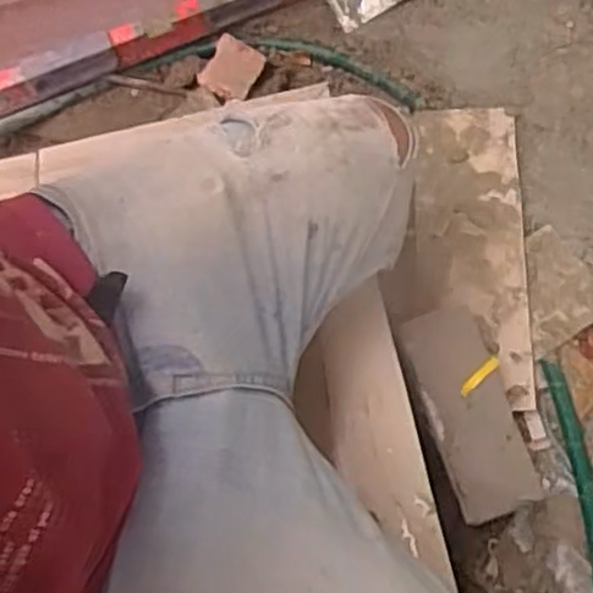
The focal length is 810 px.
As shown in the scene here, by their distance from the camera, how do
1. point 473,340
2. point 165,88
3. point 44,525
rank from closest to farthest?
point 44,525
point 473,340
point 165,88

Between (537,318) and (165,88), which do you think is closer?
(537,318)

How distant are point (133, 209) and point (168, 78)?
1.870 feet

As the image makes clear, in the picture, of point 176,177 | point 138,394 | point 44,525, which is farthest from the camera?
point 176,177

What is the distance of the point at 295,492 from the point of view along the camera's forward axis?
51.4cm

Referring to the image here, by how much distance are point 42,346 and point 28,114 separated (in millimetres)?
742

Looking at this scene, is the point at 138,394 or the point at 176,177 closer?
the point at 138,394

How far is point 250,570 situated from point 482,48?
0.75 metres

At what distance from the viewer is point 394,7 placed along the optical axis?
1.05 metres

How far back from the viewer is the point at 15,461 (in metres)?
0.37

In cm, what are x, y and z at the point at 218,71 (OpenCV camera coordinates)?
(-10.3, -30.0, 106.9)

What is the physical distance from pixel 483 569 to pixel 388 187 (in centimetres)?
36.6

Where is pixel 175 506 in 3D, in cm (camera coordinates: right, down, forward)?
(-6.6, 11.7, 49.4)

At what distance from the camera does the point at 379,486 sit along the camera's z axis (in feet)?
2.22

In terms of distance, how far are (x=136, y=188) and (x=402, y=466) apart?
1.020 ft

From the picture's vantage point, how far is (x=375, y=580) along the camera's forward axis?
0.50 meters

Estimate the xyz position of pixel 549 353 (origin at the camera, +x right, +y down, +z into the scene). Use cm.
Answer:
(26.6, 5.9, 83.9)

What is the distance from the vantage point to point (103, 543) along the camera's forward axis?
433 mm

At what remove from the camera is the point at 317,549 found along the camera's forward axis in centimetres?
49.8

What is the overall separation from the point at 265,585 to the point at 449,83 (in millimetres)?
690

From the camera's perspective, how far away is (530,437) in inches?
31.83

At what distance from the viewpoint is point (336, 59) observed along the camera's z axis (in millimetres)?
1030

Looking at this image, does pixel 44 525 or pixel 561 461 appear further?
pixel 561 461
